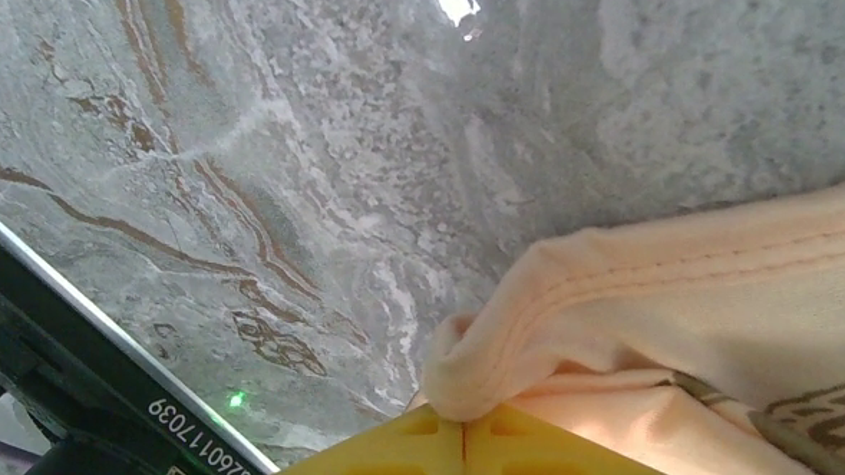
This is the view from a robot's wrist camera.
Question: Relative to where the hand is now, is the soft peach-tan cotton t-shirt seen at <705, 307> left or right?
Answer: right

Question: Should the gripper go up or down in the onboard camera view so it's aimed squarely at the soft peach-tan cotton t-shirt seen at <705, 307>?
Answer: up

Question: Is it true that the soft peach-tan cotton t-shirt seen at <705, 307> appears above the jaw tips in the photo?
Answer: yes

